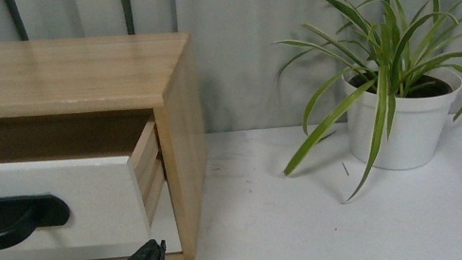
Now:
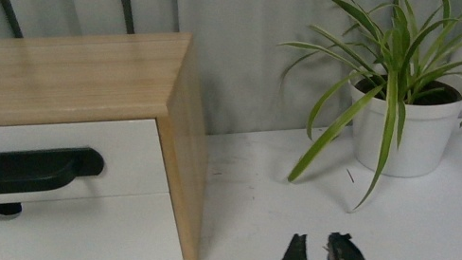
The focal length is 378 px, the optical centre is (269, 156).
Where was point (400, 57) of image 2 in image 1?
[391, 52]
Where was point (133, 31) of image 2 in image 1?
[133, 32]
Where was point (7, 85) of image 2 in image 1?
[13, 82]
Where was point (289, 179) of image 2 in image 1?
[285, 173]
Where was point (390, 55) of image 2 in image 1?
[380, 50]
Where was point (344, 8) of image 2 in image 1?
[336, 6]
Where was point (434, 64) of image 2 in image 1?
[424, 58]
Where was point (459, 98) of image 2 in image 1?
[449, 91]
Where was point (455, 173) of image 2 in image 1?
[449, 165]
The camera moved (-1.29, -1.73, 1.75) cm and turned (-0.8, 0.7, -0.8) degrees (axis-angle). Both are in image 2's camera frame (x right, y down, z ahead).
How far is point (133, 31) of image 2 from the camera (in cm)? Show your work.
Same point in image 1: (133, 32)
Lens distortion: small
With the camera's turn undone = (133, 32) rotated by (0.8, -0.7, 0.8) degrees = (129, 24)
Shift in y = 24 - 31 = -7 px, too small to triangulate
Depth by eye ≈ 58.1 cm
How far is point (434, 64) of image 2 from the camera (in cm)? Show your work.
Same point in image 1: (424, 58)
Lens distortion: small
With the camera's turn undone = (424, 58) rotated by (0.8, -0.7, 0.8) degrees = (421, 55)
Shift in x = 421 - 434 = -13 px
Pixels from centre = 421 - 269 = 152 px
Depth = (focal length * move right - pixels from centre * move ahead) / shift = (378 * (-1.29) - 152 * 1.75) / (-13) = (-487.62 - 266) / (-13) = -753.62 / (-13) = 58.0 cm
